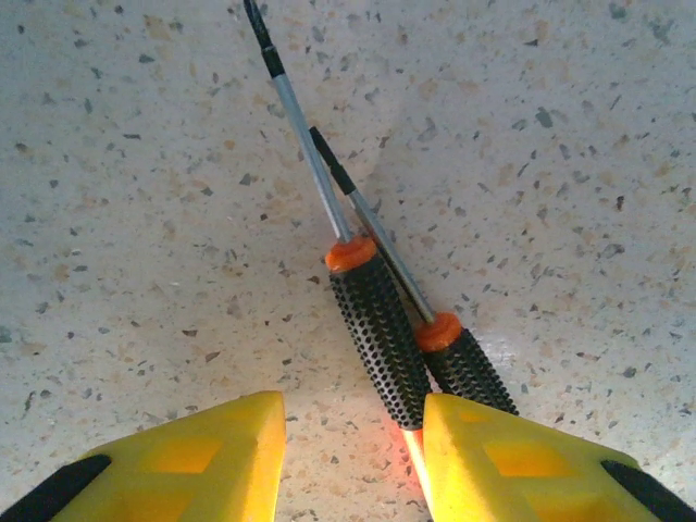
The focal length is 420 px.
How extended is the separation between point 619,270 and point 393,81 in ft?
0.243

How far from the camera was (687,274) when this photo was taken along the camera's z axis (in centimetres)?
11.0

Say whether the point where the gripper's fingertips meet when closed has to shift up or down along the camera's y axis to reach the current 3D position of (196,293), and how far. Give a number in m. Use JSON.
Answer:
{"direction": "up", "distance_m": 0.027}

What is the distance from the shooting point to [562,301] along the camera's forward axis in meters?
0.107

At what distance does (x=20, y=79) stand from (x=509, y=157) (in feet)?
0.332

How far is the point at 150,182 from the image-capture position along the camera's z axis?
3.45 inches

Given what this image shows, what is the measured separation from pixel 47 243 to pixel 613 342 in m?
0.139

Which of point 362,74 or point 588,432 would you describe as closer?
point 362,74

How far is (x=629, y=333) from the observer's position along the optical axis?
4.41 inches

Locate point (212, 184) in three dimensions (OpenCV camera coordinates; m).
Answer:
(-0.029, -0.016, 0.089)

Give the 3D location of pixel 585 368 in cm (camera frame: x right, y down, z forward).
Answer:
(6.4, 2.9, 11.3)

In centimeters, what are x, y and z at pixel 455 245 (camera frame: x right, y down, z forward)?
(2.5, -0.4, 9.9)

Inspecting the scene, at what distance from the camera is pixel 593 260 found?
0.345 feet

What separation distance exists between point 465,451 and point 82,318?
0.084 m

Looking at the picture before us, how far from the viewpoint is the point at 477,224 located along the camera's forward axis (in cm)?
9.9

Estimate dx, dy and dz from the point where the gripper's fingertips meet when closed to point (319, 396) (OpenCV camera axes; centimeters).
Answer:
(-0.8, -0.1, 1.2)

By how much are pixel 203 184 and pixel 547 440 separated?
0.080 metres

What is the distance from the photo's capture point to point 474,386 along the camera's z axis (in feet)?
0.315

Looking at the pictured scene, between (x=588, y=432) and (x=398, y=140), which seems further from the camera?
(x=588, y=432)

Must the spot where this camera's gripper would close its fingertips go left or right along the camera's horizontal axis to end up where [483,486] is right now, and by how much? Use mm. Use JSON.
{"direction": "right", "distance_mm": 17}

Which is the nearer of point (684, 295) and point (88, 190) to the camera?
point (88, 190)

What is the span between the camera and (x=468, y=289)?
103 millimetres

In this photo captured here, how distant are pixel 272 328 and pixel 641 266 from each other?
0.094m

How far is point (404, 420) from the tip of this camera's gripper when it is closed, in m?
0.012

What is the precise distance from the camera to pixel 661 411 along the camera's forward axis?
0.120 metres
